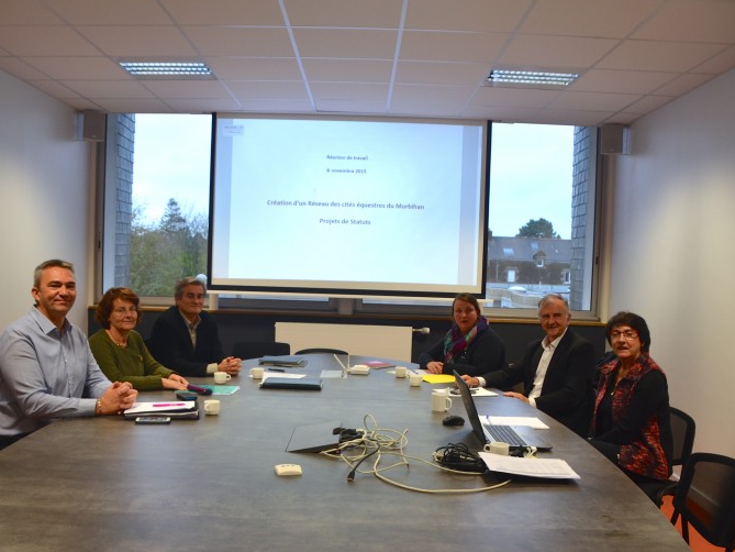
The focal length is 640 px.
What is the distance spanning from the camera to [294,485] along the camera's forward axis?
6.31ft

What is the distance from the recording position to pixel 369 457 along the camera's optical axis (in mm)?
2227

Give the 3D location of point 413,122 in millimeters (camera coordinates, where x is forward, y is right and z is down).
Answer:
(5894, 421, -1402)

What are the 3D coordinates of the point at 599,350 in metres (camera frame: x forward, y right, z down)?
(6.25, 2.24, 0.72)

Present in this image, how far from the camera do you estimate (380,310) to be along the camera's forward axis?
20.9 ft

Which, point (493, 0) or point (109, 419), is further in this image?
point (493, 0)

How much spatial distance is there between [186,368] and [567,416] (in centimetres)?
232

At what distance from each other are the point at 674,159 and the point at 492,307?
2.18 m

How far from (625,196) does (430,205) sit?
1784 millimetres

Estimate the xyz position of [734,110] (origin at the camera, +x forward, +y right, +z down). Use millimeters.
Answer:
(4188, 2356, -1061)

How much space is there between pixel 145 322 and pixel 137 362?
2.89 m

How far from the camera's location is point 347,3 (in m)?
3.40

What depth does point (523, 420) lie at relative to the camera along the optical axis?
2885 millimetres

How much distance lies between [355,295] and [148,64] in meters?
2.65

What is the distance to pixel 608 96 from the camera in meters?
4.94

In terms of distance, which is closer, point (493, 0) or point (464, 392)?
point (464, 392)

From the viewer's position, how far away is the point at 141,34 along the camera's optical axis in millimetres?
3902

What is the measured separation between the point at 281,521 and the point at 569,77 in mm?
3948

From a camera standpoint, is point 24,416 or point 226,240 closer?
point 24,416

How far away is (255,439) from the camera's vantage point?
241 cm

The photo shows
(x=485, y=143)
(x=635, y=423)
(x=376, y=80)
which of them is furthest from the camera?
(x=485, y=143)

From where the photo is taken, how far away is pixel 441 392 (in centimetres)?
299

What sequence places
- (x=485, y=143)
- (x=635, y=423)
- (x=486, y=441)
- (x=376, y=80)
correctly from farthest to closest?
(x=485, y=143) > (x=376, y=80) > (x=635, y=423) > (x=486, y=441)
